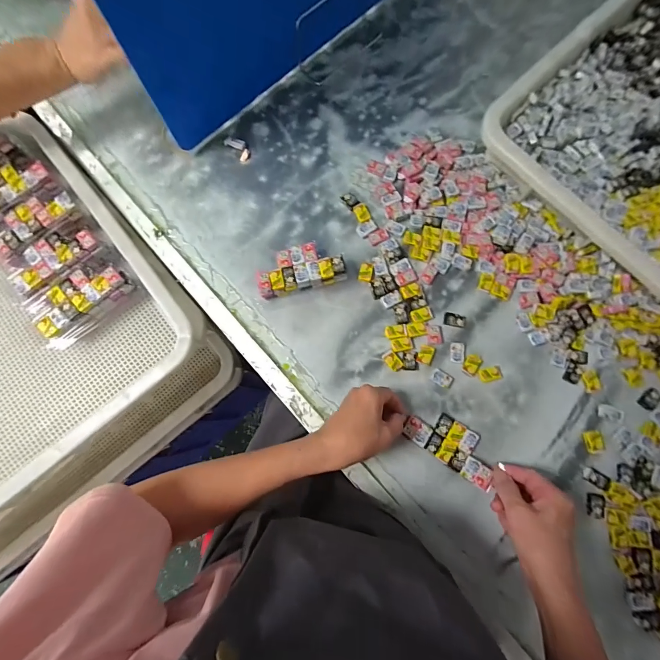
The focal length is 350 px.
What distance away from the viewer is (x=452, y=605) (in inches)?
10.54

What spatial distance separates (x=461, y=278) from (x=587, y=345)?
0.187 m

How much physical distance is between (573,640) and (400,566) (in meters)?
0.167

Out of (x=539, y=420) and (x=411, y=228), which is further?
(x=411, y=228)

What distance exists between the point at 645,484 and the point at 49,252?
82.5 cm

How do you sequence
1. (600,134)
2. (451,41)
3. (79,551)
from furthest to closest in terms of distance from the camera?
1. (451,41)
2. (600,134)
3. (79,551)

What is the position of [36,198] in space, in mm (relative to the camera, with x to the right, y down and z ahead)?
(-415, -186, 490)

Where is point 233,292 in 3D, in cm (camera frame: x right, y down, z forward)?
(-13.7, -5.3, 48.8)

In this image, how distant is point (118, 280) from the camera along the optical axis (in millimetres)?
466

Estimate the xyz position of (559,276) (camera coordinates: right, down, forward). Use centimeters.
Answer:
(31.1, -7.2, 46.9)

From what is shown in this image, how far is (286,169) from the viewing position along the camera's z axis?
52.6 cm

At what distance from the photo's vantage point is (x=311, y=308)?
0.481 m

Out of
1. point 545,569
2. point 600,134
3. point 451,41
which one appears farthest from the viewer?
point 451,41

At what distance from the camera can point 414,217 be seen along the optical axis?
19.62 inches

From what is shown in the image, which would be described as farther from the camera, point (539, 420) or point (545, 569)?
point (539, 420)

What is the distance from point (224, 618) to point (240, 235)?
438mm

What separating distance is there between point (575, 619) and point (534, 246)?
418 millimetres

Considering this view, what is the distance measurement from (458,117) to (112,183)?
54.4 cm

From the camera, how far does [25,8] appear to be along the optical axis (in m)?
0.594

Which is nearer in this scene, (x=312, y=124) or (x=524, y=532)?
(x=524, y=532)

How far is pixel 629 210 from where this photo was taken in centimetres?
46.4

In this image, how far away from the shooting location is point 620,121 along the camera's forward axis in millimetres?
482

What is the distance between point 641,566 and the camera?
0.404 metres
